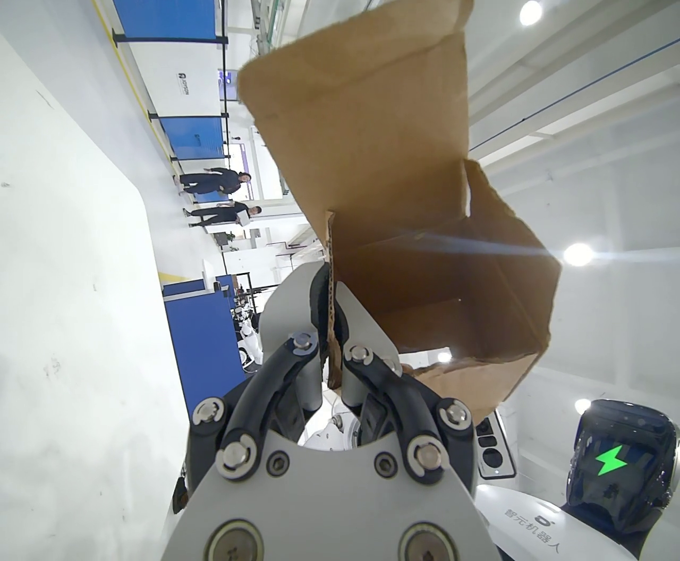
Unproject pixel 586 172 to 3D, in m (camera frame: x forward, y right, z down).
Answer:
(3.639, 3.966, -1.770)

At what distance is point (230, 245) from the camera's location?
641.1 centimetres

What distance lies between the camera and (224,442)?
6.0 centimetres

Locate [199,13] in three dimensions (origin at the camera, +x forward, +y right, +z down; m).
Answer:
(2.221, -1.267, -2.639)

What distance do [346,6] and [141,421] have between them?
6474 millimetres

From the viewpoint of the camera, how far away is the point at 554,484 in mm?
3920

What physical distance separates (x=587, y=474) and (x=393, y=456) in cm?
62.6

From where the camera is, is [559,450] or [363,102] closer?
[363,102]

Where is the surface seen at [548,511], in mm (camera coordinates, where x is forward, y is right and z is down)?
(318, 308, 318)

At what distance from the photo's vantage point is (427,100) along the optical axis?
0.101 meters

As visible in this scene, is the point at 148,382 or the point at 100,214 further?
the point at 148,382

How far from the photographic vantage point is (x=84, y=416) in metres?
0.245

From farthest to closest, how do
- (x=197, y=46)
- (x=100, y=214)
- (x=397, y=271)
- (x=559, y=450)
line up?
1. (x=559, y=450)
2. (x=197, y=46)
3. (x=100, y=214)
4. (x=397, y=271)

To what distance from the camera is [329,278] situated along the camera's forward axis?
12.2 cm

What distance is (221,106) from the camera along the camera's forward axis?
12.054 ft

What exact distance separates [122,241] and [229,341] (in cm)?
77.0

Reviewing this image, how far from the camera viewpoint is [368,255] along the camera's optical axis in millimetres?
160

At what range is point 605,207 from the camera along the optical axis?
3.488 m

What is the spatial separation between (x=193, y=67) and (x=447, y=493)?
13.724 ft

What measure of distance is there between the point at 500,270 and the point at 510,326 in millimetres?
32

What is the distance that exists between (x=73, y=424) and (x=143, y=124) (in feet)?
13.269

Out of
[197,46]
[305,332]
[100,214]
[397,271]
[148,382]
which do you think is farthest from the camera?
[197,46]

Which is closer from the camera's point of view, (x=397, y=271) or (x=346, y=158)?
(x=346, y=158)
